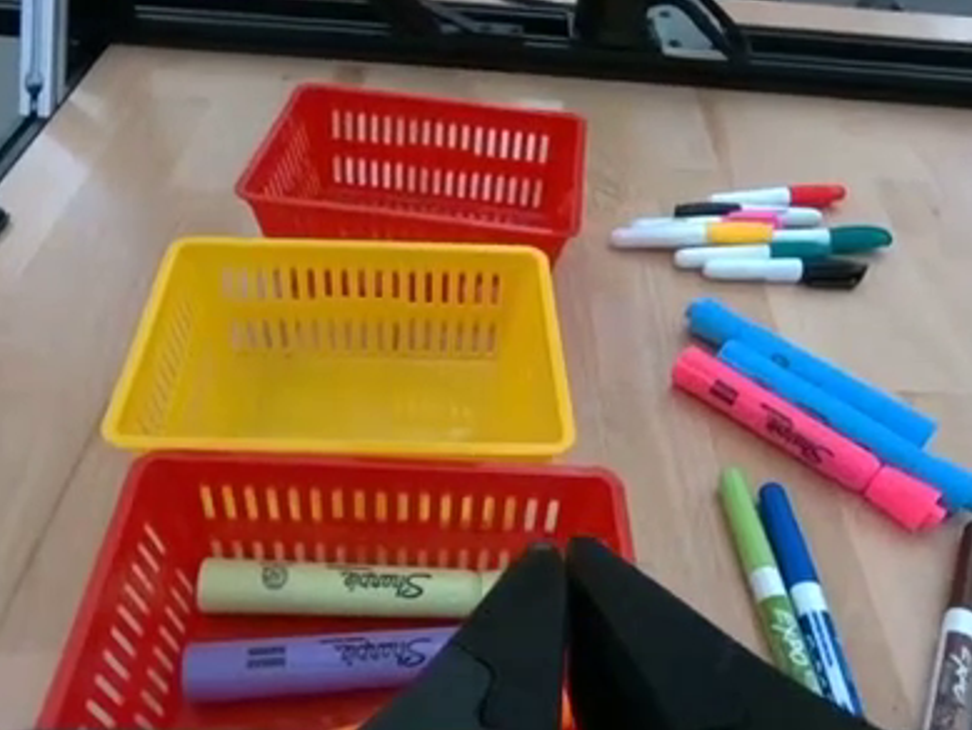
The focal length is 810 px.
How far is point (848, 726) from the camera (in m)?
0.06
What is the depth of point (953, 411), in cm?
36.8
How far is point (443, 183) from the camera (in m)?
0.44
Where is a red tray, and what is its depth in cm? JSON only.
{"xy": [213, 503], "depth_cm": 26.2}
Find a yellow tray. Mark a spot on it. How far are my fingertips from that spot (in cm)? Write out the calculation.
Where the fingertips would meet: pixel (557, 569), depth ≈ 10.9 cm
Yellow tray: pixel (348, 348), depth ≈ 36.0 cm
Ahead = object depth − fingertip depth = 36.0 − 10.9 = 25.1 cm
Right of the fingertips ≈ -6.8 cm
Down from the fingertips ≈ -5.5 cm
Total distance = √(ahead² + right² + down²) = √(25.1² + (-6.8)² + (-5.5)²) = 26.6 cm
